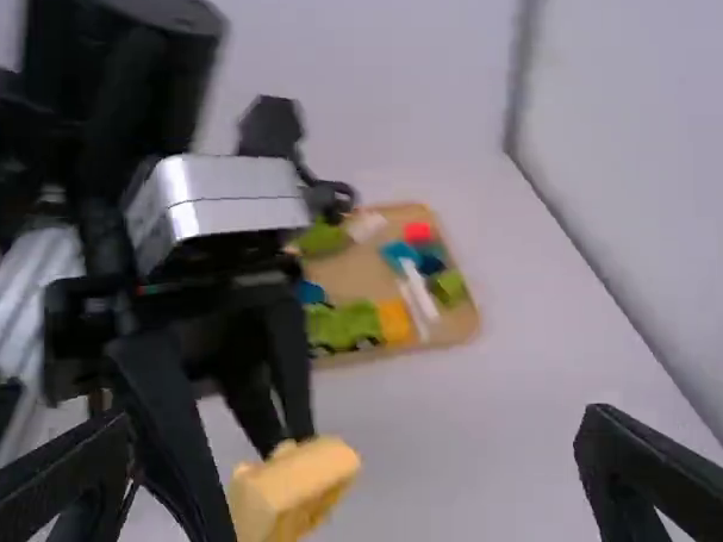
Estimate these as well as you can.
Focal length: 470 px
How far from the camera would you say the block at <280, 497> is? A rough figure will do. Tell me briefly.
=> Maybe 129 millimetres.
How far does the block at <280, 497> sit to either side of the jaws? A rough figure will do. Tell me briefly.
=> Around 22 millimetres left.
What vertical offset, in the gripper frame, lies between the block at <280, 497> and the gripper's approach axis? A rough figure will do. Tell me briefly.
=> Estimate: 42 millimetres down.
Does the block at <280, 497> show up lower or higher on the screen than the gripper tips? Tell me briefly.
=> The block at <280, 497> is lower in the image.
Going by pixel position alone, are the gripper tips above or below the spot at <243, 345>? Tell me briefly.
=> In the picture, the gripper tips are below the spot at <243, 345>.
